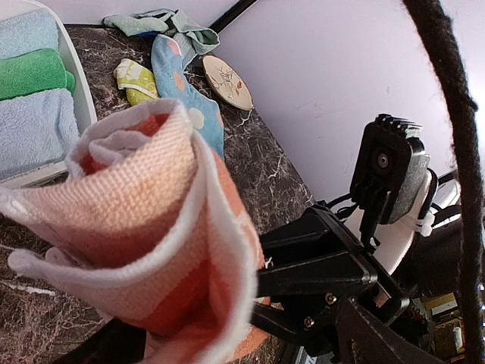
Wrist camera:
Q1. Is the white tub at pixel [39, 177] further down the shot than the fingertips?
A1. No.

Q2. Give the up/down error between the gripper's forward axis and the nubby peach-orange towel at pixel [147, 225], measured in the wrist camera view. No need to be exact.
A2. 5 centimetres up in the tool frame.

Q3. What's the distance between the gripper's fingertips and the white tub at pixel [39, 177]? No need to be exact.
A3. Distance is 19 centimetres.

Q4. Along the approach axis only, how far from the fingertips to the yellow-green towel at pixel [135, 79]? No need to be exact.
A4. About 38 centimetres.

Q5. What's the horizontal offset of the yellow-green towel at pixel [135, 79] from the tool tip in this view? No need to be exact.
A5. It's 18 centimetres left.

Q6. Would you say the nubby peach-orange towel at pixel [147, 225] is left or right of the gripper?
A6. That's left.

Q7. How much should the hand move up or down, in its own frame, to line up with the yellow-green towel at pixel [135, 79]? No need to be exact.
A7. Just 9 centimetres up.

